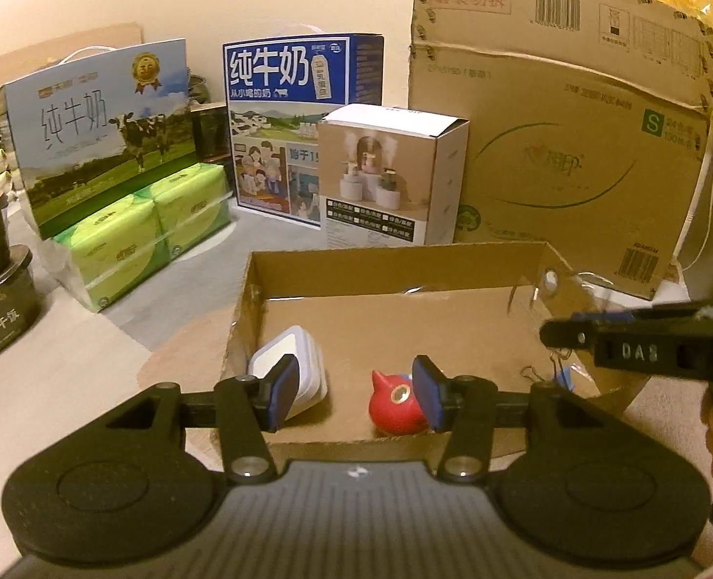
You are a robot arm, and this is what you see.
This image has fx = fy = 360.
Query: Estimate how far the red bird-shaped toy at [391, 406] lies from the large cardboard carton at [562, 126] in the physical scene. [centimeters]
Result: approx. 36.2 centimeters
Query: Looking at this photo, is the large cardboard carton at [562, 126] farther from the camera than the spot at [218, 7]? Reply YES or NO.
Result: NO
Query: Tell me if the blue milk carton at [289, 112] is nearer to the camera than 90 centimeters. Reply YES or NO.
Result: YES
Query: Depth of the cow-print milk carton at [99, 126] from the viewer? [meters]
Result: approx. 0.331 meters
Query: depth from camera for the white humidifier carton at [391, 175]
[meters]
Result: approx. 0.344 meters
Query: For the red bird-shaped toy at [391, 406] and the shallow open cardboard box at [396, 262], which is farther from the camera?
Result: the shallow open cardboard box
